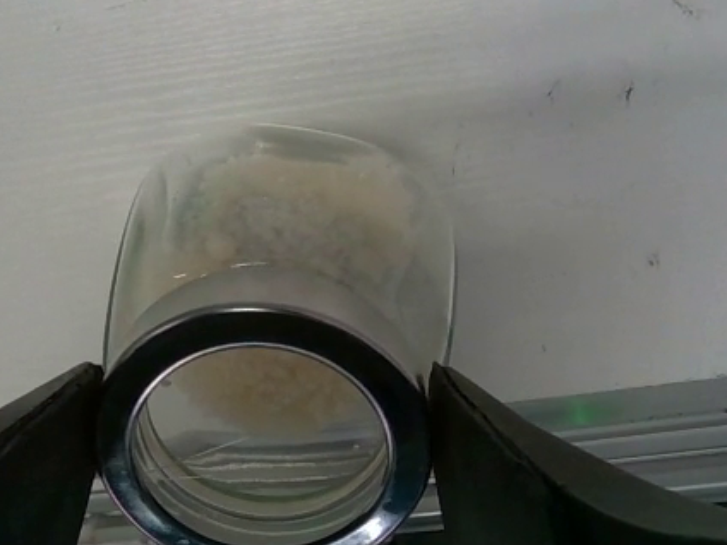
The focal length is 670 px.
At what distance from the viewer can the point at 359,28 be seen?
19.9 cm

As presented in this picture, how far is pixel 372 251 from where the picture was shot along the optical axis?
21.1cm

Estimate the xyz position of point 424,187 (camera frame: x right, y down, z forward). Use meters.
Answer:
(0.019, -0.027, 0.218)

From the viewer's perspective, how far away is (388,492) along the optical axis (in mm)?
138

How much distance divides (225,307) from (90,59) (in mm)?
120

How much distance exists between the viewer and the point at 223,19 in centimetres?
19.6

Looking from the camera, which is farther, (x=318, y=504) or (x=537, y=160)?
(x=537, y=160)

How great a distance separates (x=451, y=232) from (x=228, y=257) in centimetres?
7.3

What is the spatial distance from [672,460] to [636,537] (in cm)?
22.6

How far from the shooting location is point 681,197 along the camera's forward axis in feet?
0.731

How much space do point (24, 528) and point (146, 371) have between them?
36 mm

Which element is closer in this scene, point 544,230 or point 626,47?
point 626,47

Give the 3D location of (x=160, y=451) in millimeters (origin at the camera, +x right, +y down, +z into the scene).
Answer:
(-44, 39, 139)

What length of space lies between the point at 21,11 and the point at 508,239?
0.544 feet

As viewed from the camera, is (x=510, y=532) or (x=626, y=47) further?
(x=626, y=47)

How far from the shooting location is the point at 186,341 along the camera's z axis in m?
0.122

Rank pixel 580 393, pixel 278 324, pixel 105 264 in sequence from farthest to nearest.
pixel 580 393 > pixel 105 264 > pixel 278 324

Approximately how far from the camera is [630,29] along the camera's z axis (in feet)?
0.665

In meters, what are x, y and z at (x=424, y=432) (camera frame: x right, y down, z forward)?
(0.012, 0.032, 0.135)

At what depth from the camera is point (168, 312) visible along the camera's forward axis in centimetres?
12.4

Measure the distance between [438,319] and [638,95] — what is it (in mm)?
91

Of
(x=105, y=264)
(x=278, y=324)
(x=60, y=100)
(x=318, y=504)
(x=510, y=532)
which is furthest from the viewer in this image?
(x=105, y=264)

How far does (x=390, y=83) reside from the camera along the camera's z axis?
0.674ft
